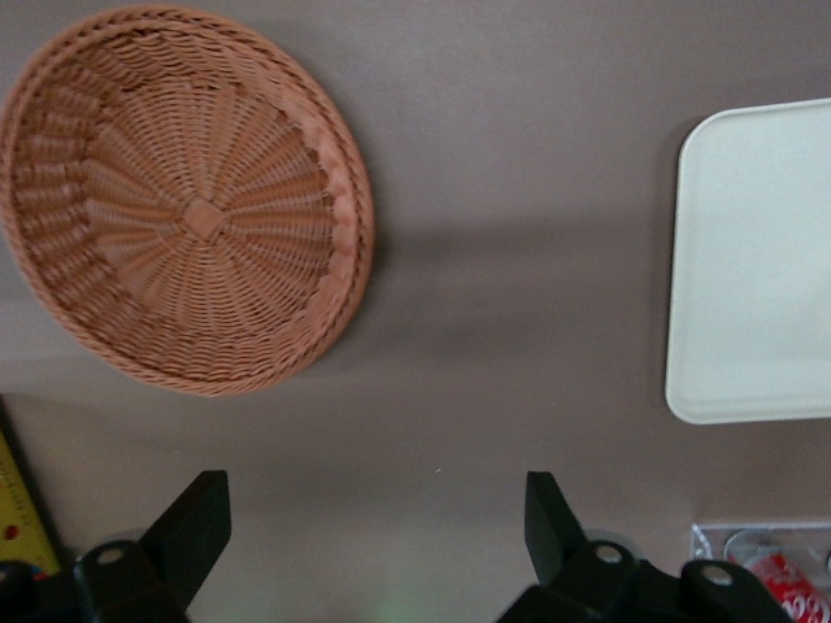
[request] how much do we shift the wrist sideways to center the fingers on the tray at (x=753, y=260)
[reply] 0.290 m to the right
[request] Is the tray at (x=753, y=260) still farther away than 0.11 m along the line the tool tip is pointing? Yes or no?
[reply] yes
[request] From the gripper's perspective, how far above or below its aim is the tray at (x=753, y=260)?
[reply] 0.058 m up
